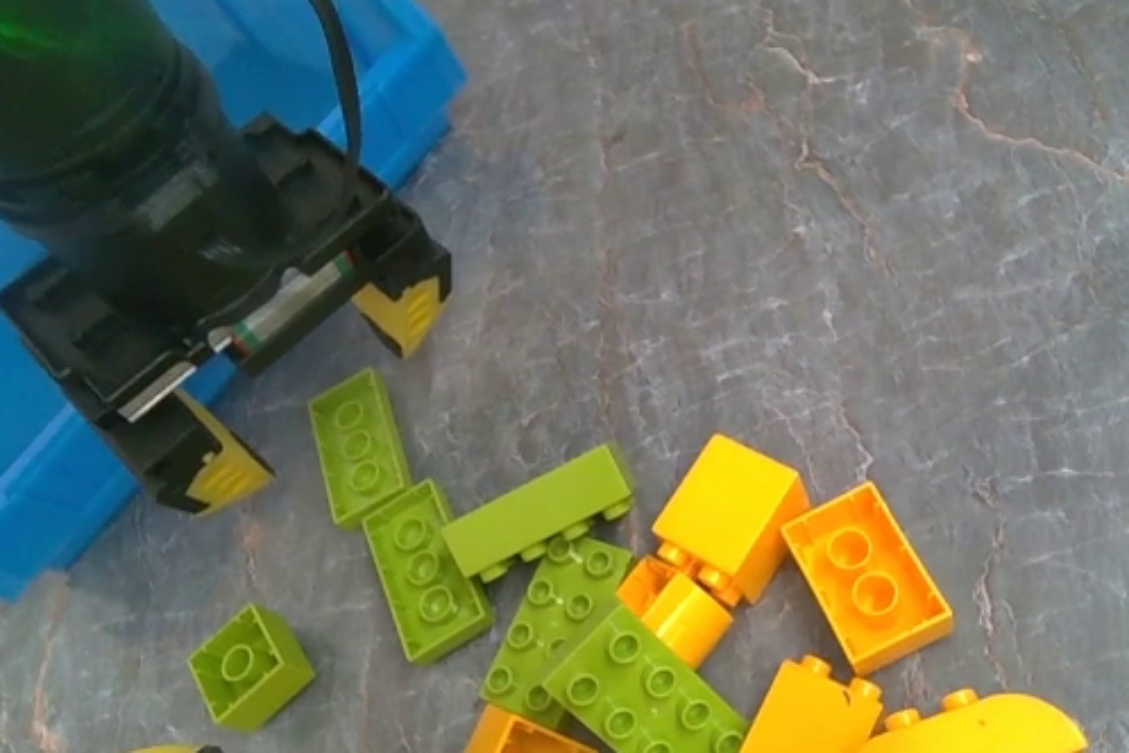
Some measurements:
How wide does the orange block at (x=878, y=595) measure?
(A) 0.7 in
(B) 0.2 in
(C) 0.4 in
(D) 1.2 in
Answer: D
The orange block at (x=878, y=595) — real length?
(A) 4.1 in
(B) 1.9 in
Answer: B
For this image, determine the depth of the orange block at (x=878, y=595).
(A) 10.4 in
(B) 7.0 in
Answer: A
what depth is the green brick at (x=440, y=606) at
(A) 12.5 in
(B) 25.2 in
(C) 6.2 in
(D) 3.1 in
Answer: A
